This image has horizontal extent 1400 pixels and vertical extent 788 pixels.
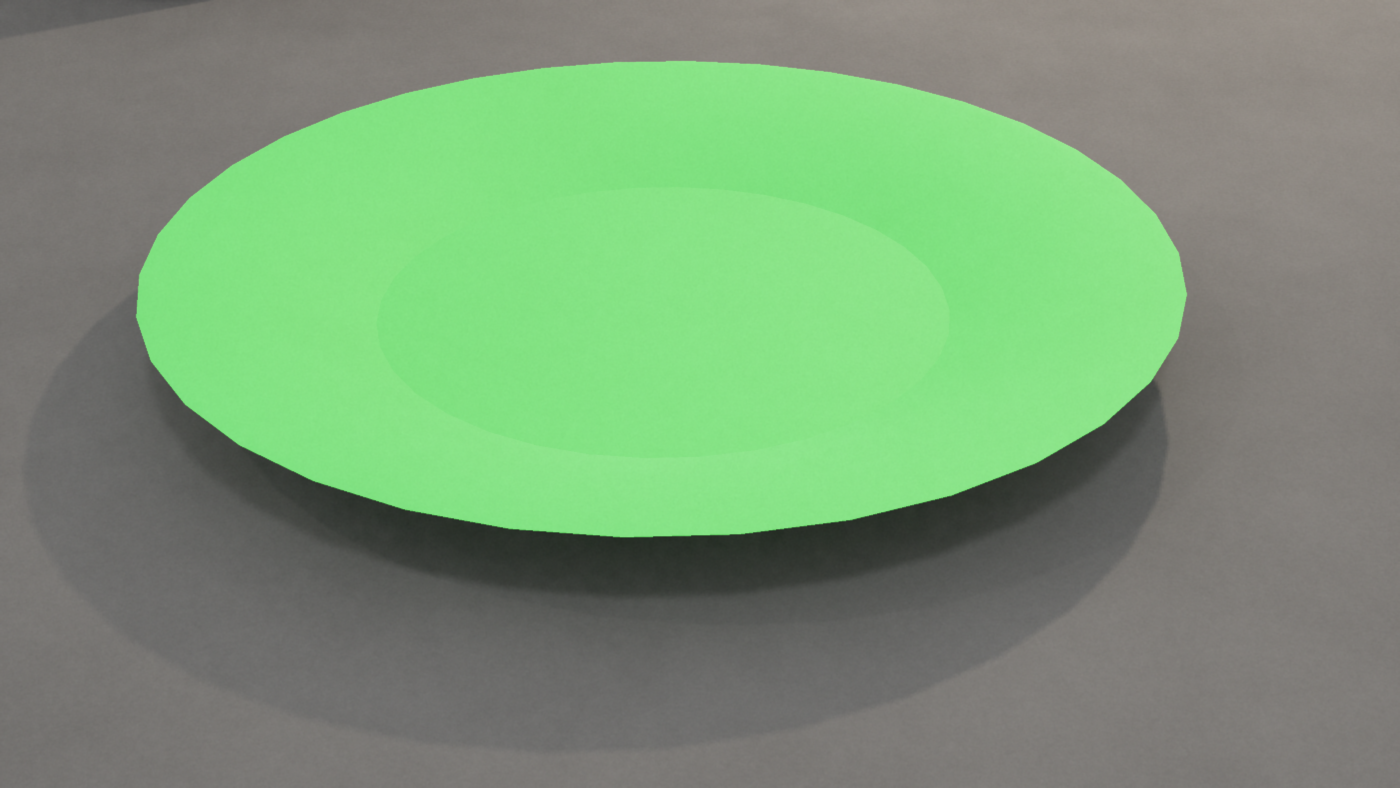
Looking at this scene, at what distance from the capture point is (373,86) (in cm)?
45.2

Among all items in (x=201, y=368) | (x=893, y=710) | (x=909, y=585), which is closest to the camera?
(x=893, y=710)

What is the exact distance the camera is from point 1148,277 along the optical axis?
33.1 cm

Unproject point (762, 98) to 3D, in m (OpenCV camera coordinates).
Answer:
(0.013, -0.064, 0.408)

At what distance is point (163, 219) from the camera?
0.388 metres

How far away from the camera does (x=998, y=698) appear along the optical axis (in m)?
0.257

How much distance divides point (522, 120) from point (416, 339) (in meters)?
0.082

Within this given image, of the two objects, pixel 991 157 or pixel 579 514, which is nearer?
pixel 579 514

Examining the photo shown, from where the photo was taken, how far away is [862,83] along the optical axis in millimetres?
408

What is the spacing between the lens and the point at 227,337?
1.039ft

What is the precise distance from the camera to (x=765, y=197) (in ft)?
1.271

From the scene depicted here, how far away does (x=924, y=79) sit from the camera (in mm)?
455

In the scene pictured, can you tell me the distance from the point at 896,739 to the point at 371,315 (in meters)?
0.139

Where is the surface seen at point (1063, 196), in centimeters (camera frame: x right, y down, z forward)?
(7.0, -3.8, 36.4)

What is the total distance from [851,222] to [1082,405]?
0.096m

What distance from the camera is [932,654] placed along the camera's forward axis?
0.265 meters

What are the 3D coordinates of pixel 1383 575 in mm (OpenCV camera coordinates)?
(102, 27, 281)

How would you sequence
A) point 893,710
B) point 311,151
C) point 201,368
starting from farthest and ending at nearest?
point 311,151, point 201,368, point 893,710

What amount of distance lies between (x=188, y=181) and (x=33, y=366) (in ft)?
0.263

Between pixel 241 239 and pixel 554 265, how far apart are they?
0.058m

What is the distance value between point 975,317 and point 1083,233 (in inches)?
1.17

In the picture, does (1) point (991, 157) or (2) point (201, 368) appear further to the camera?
(1) point (991, 157)

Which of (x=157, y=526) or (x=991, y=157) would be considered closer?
(x=157, y=526)
